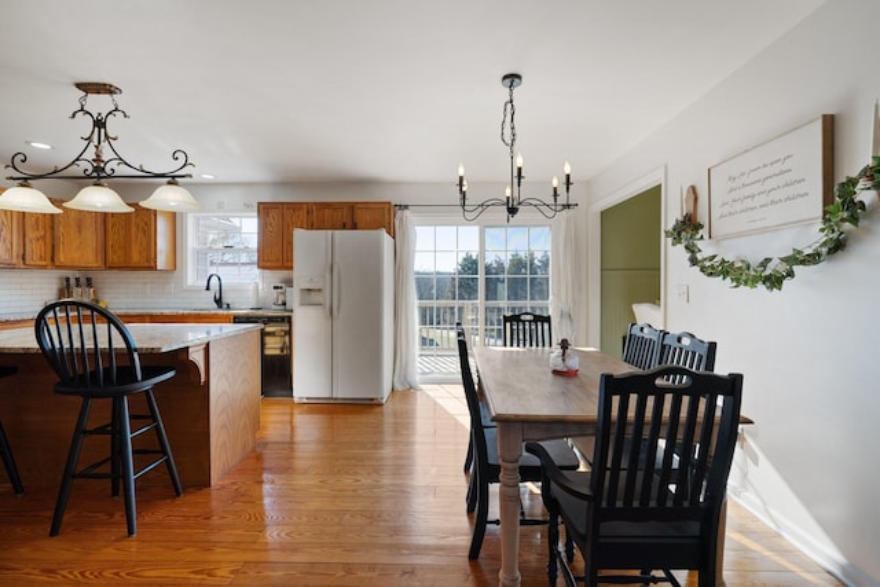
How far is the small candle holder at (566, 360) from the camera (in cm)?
215.0
